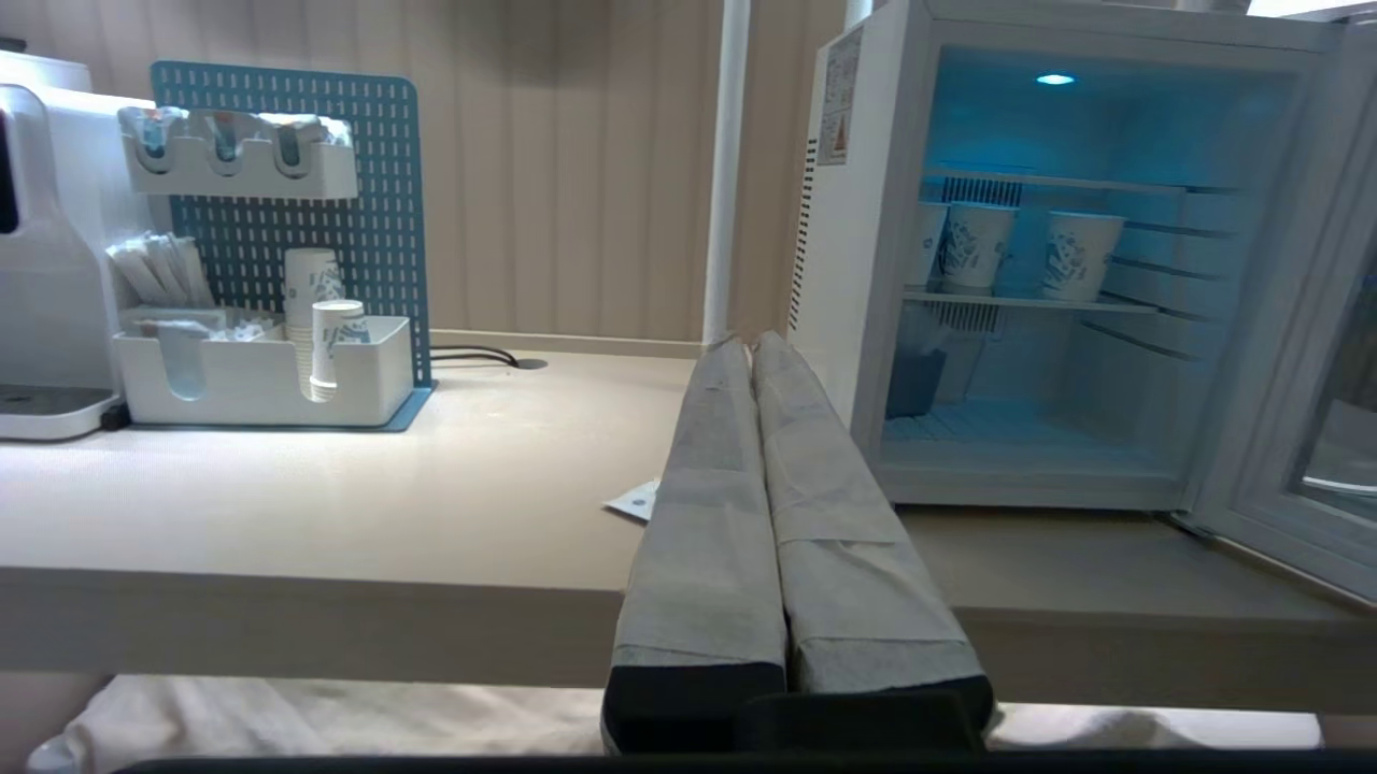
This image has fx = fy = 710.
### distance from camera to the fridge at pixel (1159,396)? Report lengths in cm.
72.2 cm or so.

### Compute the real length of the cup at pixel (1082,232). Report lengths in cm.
Roughly 8.9 cm at its longest.

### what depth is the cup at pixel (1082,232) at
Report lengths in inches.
Estimated at 28.1 in.

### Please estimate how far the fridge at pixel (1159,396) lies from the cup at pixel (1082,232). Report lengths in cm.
18.6 cm

